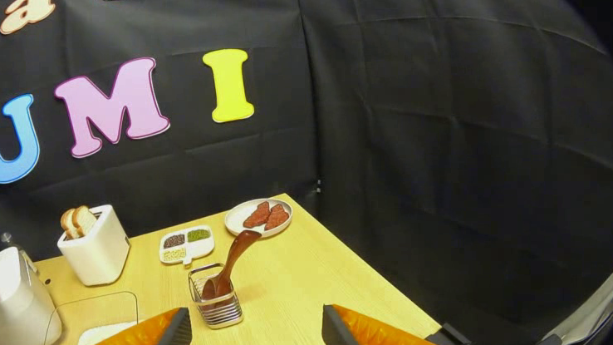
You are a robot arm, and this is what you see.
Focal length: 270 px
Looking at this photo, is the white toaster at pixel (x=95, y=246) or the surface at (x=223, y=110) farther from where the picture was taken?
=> the surface at (x=223, y=110)
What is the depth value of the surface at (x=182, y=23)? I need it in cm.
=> 75 cm
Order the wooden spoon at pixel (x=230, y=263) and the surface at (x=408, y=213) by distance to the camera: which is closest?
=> the wooden spoon at pixel (x=230, y=263)
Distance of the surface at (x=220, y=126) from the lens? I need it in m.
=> 0.92 m
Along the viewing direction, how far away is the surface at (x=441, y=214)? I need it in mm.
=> 778 mm
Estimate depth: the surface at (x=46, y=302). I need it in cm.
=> 30 cm
